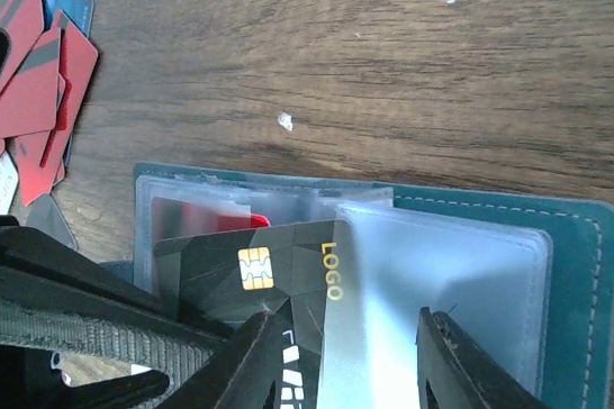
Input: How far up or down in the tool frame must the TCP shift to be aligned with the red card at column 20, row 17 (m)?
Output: Up 0.050 m
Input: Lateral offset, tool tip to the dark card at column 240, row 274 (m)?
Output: Left 0.029 m
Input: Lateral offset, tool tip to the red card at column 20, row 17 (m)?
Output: Left 0.196 m
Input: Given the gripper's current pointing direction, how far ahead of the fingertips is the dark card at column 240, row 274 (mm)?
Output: Around 23 mm
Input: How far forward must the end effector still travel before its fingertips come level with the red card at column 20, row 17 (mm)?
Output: Around 201 mm
